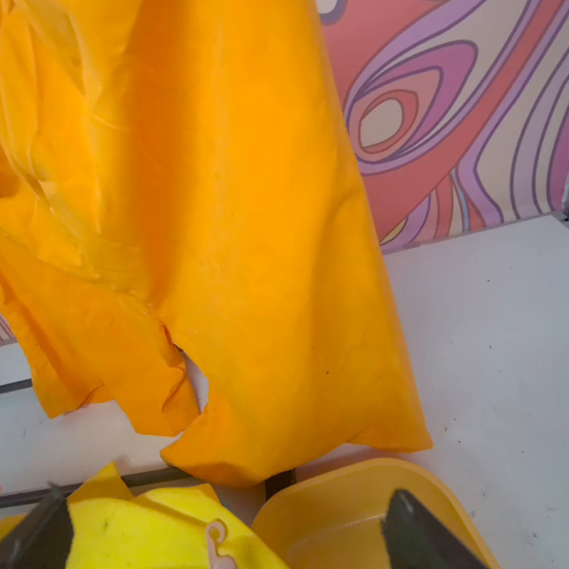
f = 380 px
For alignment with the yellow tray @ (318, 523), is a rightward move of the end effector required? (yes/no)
Yes

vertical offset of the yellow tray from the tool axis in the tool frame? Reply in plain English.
The TCP, moving up or down in the tool frame to center on the yellow tray, needs to go 0.231 metres down.

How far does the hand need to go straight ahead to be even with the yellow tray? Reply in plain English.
The remaining forward travel before the fingers are even with the yellow tray is 0.155 metres.

